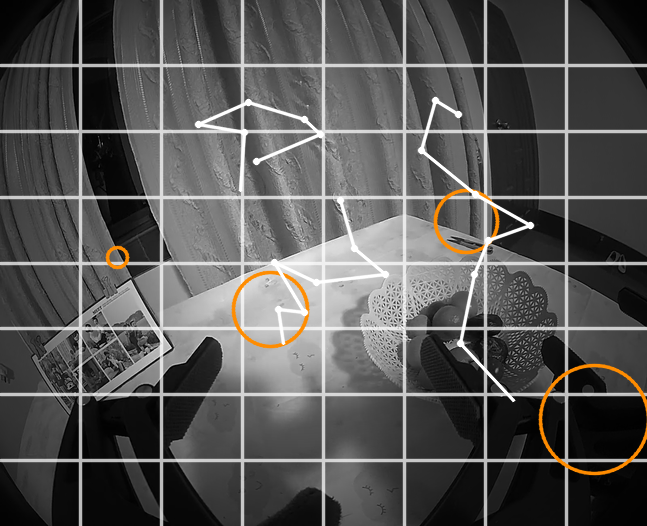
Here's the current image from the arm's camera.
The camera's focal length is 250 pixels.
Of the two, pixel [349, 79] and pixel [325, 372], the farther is pixel [349, 79].
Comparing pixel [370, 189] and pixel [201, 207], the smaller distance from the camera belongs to pixel [201, 207].
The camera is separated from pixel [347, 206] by 71.8 cm.
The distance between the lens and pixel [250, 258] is 64.8 cm.
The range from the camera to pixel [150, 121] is 47.2 cm.
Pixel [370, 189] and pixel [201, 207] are 56.4 cm apart.
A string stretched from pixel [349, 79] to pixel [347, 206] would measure 44.0 cm.
